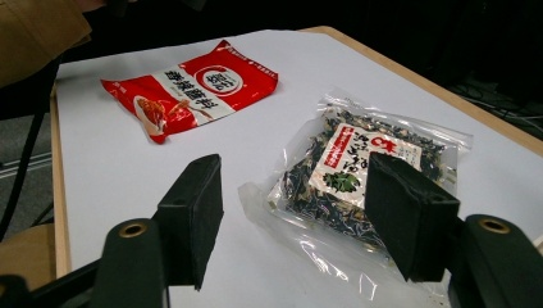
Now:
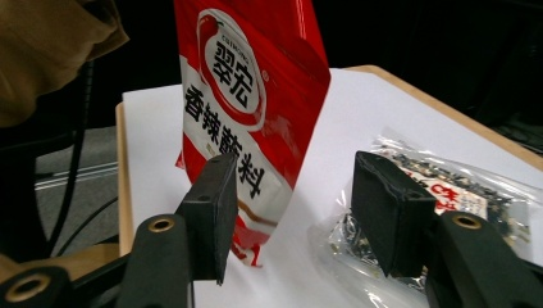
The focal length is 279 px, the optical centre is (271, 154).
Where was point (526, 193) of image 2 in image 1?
[457, 139]
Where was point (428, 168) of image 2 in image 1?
[370, 123]
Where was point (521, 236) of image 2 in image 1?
[449, 178]
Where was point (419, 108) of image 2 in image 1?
[368, 66]
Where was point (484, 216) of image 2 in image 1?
[418, 163]
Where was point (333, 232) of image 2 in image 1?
[272, 191]
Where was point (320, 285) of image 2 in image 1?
[258, 241]
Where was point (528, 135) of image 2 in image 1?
[481, 92]
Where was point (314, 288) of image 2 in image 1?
[252, 244]
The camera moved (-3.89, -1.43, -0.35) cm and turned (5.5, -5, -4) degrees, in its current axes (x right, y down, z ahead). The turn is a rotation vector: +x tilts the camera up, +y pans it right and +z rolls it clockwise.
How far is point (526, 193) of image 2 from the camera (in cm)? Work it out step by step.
Match in image 1: (457, 139)
Lens distortion: small
Without the rotation = (457, 139) rotated by (-5.5, 5, 4) degrees = (494, 180)
Parallax in x = 494 - 526 = -32 px
Pixels from centre = 494 - 271 = 223 px
Depth = (focal length × move right - pixels from centre × move ahead) / parallax = (279 × (-3.89) - 223 × (-0.35)) / (-32) = (-1085.31 - (-78.05)) / (-32) = -1007.26 / (-32) = 31.5 cm
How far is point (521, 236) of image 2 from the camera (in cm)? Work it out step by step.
Match in image 1: (449, 178)
Lens distortion: small
Without the rotation = (449, 178) rotated by (-5.5, 5, 4) degrees = (485, 222)
Parallax in x = 485 - 521 = -36 px
Pixels from centre = 485 - 271 = 214 px
Depth = (focal length × move right - pixels from centre × move ahead) / parallax = (279 × (-3.89) - 214 × (-0.35)) / (-36) = (-1085.31 - (-74.9)) / (-36) = -1010.41 / (-36) = 28.1 cm
